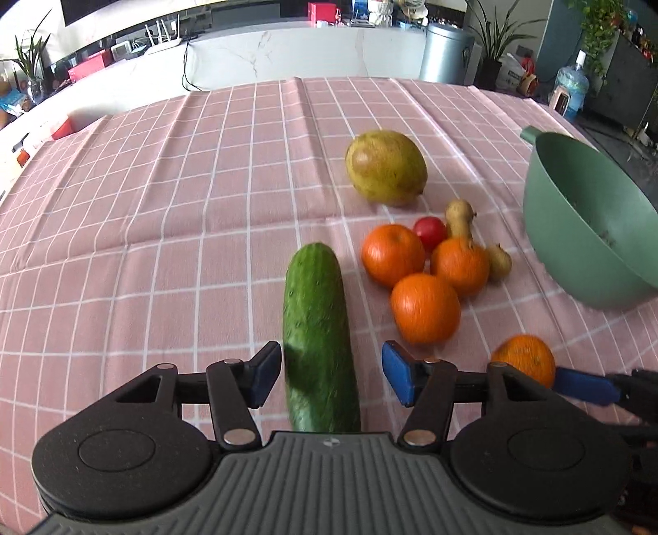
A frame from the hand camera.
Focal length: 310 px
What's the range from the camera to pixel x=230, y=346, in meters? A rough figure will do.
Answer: 0.19
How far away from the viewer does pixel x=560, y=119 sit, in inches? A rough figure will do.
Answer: 18
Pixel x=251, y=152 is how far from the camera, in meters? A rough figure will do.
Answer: 0.30
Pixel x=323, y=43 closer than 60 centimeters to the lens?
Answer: nope
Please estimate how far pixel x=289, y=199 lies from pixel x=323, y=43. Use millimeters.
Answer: 1461
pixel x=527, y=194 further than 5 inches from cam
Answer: yep
